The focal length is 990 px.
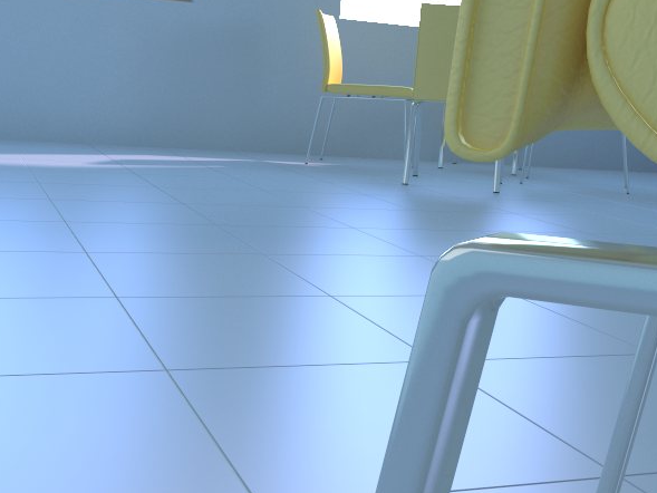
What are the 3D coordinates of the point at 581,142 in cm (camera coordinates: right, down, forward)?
(146, -60, 565)

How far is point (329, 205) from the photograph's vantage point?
116 inches

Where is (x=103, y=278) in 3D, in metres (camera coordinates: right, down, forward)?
(-0.38, 0.05, 1.68)

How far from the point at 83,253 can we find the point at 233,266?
0.28 metres

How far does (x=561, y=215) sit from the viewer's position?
314 cm

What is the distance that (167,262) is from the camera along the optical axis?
1.85 m

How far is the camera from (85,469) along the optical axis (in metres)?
0.87

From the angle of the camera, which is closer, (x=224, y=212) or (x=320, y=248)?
(x=320, y=248)

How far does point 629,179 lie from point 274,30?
6.57 feet

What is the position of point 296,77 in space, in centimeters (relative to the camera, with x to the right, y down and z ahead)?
(-16, -86, 499)

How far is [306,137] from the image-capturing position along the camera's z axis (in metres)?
5.07

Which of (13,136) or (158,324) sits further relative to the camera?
(13,136)

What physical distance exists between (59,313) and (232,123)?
11.8 ft

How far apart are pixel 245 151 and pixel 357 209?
215 cm

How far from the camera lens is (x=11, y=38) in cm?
449

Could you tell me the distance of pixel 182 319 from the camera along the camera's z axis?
142 cm

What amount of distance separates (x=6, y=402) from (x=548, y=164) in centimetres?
488

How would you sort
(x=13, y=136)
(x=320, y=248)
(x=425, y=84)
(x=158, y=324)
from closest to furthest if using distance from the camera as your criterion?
(x=158, y=324)
(x=320, y=248)
(x=425, y=84)
(x=13, y=136)

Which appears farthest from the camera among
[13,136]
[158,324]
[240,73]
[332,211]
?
[240,73]

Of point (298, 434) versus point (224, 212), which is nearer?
point (298, 434)

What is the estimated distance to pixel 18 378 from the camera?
110 centimetres

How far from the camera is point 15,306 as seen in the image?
1431 millimetres

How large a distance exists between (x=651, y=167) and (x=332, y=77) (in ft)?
7.62
